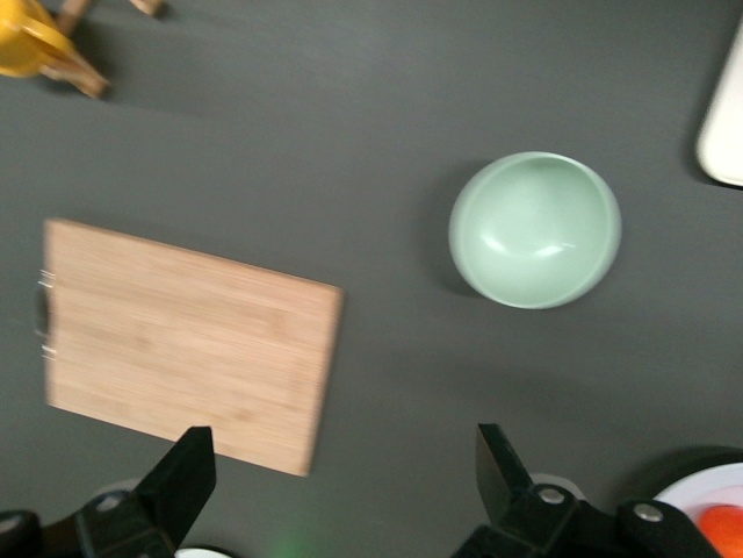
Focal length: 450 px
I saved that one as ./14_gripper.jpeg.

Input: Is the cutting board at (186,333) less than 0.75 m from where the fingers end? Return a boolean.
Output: true
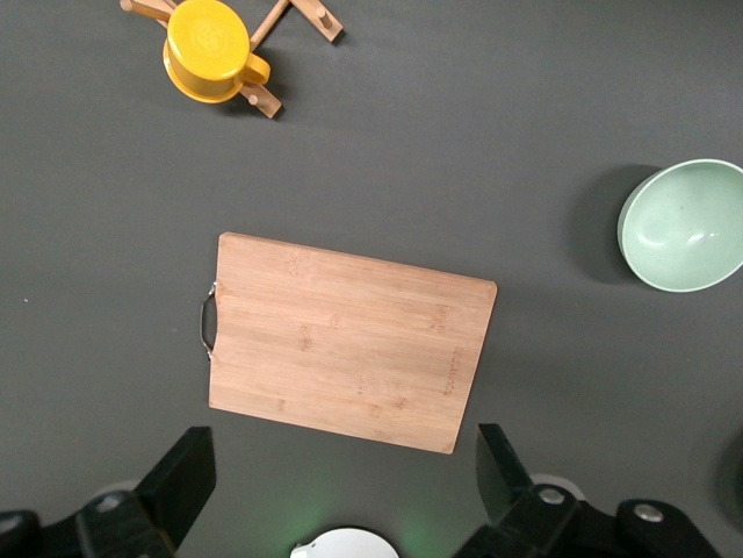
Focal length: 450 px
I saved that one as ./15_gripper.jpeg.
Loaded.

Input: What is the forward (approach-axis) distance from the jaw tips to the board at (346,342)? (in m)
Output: The forward distance from the fingertips along the approach axis to the board at (346,342) is 0.388 m.
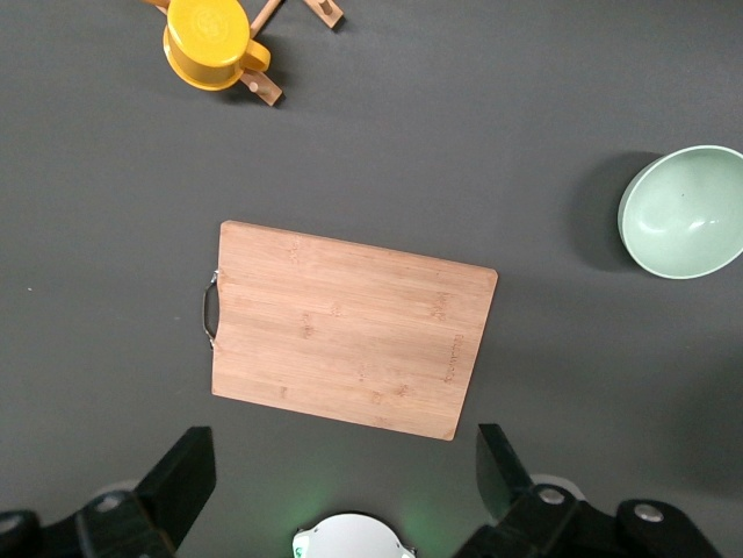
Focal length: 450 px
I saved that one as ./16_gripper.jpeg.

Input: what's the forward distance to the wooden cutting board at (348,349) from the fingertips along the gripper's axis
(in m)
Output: Along where the gripper points, the separation between its tips and the wooden cutting board at (348,349) is 0.400 m.
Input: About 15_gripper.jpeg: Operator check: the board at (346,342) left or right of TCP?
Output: With the gripper as reference, the board at (346,342) sits to the left.
